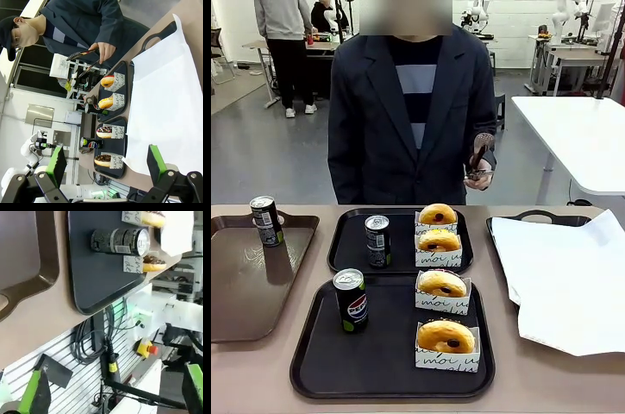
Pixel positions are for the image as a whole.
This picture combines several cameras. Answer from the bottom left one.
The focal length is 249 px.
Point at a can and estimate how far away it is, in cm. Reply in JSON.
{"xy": [119, 240], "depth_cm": 46.0}
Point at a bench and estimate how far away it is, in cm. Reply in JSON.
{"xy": [51, 312], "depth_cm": 44.3}
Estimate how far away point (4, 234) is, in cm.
32.9
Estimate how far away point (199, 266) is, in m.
1.503
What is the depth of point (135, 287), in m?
0.684
